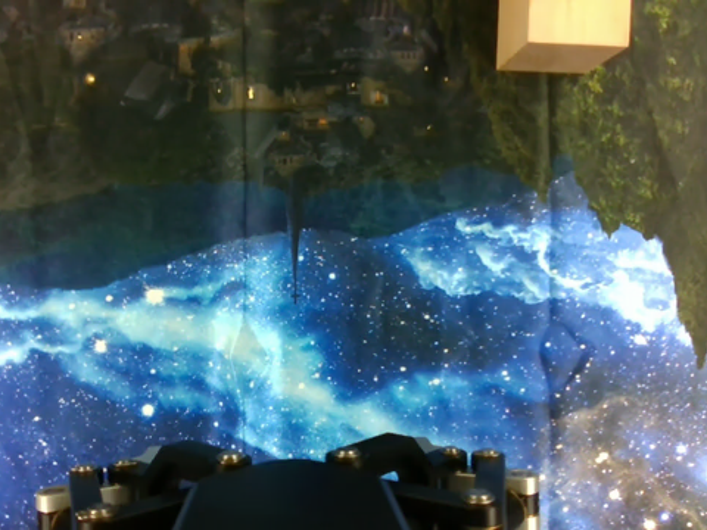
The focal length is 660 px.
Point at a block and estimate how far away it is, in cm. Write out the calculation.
Location: (560, 36)
Endpoints: (498, 36), (629, 36)
Apparent size = 629 - 498 = 131 px
Actual size ~ 7.7 cm
Distance = focal length * actual size / apparent size = 660 * 7.7 / 131 = 38.8 cm
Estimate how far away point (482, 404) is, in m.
0.444
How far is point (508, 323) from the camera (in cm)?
44.3
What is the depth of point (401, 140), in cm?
44.1
